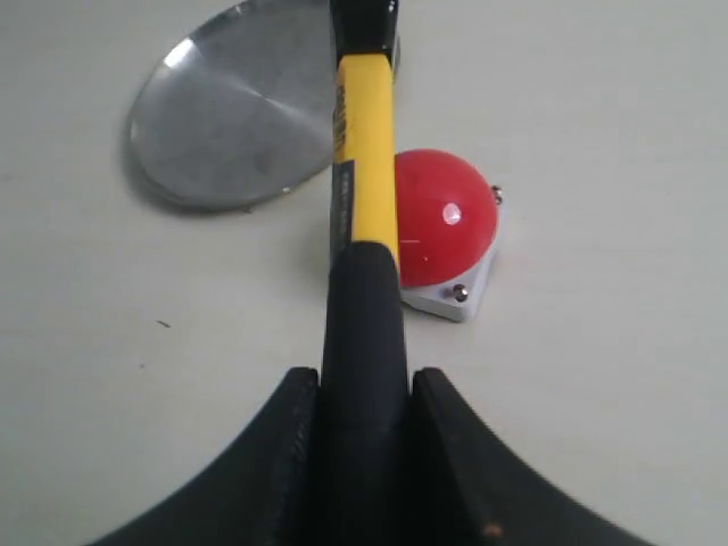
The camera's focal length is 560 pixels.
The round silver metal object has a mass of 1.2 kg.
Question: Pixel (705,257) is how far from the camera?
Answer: 327 mm

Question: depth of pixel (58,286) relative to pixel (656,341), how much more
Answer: 158 mm

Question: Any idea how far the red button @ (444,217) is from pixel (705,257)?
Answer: 155 mm

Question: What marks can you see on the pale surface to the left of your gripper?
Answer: There are a few small dark marks on the pale surface.

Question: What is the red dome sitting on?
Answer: A light-coloured base

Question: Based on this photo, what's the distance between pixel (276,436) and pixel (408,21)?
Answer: 502 mm

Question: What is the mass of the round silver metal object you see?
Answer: The round silver metal object has a mass of 1.2 kg.

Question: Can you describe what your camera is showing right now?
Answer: A black and yellow tool-like object extends up from black gripper fingers, in front of a red dome-shaped button and a round silver metal object on a pale surface.

